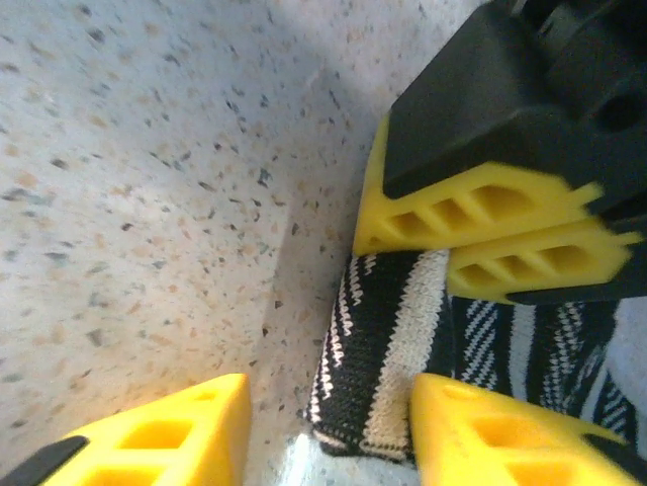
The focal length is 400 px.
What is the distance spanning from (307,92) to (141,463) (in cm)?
11.2

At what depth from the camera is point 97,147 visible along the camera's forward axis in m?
0.09

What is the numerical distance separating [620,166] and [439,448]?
54 millimetres

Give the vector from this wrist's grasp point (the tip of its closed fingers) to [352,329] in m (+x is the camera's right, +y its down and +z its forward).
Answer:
(0.005, -0.015, 0.003)

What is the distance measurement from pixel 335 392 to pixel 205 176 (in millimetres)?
65

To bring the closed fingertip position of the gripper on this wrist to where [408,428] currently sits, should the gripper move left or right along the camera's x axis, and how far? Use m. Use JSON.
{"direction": "right", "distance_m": 0.017}

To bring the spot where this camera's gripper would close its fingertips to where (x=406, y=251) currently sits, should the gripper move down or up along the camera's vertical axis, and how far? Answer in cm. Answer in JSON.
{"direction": "up", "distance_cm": 3.3}

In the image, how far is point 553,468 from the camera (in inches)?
2.30

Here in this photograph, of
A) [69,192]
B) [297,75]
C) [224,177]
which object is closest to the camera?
[69,192]

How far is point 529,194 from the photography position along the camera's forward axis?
0.07 meters

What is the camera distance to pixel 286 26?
13.0 cm

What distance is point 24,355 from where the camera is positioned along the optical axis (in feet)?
0.26

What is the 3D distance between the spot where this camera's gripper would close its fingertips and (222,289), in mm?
38

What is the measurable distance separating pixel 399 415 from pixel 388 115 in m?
0.08

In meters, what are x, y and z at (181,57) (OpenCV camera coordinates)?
(-0.039, -0.052, 0.108)

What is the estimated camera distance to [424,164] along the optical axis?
7.6 centimetres

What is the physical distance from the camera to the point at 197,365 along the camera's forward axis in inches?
3.80

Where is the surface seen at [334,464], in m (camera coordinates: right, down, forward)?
(0.003, 0.062, 0.112)

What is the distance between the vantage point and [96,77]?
9.5cm

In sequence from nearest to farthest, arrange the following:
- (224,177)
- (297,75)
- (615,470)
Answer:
(615,470)
(224,177)
(297,75)

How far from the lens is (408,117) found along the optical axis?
0.09 meters

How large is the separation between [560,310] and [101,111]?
6.69 inches

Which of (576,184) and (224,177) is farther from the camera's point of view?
(224,177)

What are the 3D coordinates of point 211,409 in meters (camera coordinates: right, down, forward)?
(-0.021, 0.030, 0.072)

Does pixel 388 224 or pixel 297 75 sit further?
pixel 297 75
